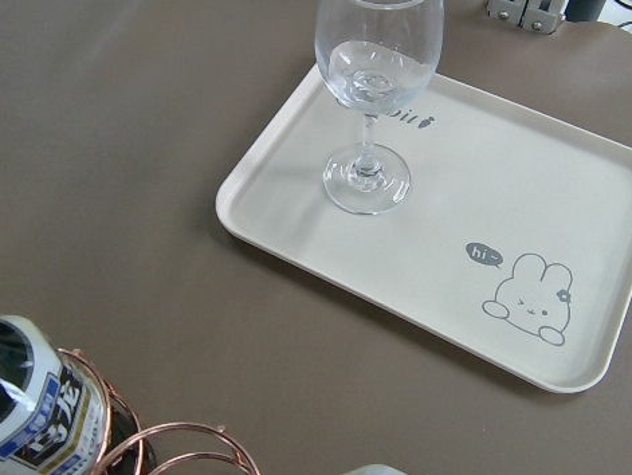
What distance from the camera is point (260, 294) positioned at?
1.482 feet

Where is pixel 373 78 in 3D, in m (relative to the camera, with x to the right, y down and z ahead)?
(0.033, -0.091, 0.350)

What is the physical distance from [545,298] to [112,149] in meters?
0.363

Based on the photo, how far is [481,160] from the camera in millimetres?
503

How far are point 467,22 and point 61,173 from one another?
15.40 inches

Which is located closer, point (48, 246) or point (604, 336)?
point (604, 336)

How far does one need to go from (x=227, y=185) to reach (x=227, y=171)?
0.024 meters

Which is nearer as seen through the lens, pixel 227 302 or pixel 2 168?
pixel 227 302

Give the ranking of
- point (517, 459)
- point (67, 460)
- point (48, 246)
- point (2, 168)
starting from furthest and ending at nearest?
point (2, 168)
point (48, 246)
point (517, 459)
point (67, 460)

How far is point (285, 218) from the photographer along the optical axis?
0.482m

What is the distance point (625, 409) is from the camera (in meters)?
0.402

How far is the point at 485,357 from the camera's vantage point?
1.359 ft

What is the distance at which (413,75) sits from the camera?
359 mm

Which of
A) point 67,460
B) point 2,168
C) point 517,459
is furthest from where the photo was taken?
point 2,168

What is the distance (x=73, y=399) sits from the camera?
0.274 m

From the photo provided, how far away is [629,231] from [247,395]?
309mm

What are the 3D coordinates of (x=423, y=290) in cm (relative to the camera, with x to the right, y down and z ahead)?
(7.8, 3.8, 44.7)

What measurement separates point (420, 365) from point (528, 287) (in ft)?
0.327

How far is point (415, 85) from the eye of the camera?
0.367m

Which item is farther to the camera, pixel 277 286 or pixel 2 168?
pixel 2 168

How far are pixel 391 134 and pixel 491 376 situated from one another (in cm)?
21.5

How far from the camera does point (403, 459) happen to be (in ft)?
1.287

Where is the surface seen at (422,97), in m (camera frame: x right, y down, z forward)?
(0.093, -0.123, 0.538)
